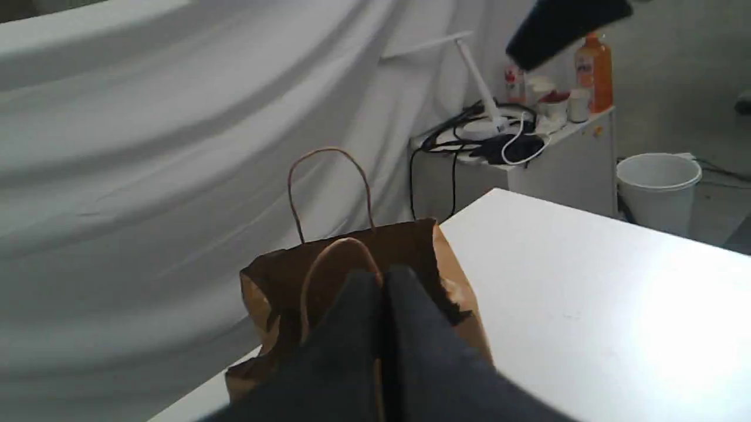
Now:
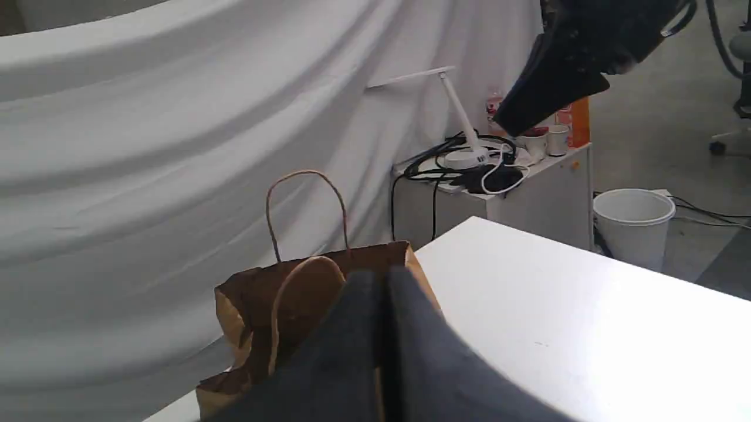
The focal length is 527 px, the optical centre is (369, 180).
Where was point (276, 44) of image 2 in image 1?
[287, 19]
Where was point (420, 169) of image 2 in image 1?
[438, 141]
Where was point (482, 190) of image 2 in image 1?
[503, 160]
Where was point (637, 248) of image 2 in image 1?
[663, 214]
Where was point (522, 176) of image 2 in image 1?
[543, 144]
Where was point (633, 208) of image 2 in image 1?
[658, 173]
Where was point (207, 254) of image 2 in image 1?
[228, 235]
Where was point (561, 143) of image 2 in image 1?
[583, 108]
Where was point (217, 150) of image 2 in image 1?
[232, 130]
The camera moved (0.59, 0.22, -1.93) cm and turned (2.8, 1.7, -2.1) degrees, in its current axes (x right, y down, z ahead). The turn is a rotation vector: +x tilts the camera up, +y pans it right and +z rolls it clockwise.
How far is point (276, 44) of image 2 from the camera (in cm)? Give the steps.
Same point in image 1: (287, 19)
Lens distortion: small
With the camera's turn undone = (287, 19) rotated by (-2.8, -1.7, 2.1) degrees = (278, 43)
Shift in x = 278 - 276 = 2 px, too small to triangulate
Estimated depth ≈ 131.9 cm
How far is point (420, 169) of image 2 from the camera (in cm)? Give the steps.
Same point in image 1: (438, 141)
Lens distortion: small
With the camera's turn undone = (438, 141) rotated by (-2.8, -1.7, 2.1) degrees = (423, 169)
Shift in x = 423 - 420 = 3 px, too small to triangulate
Estimated depth ≈ 197.5 cm
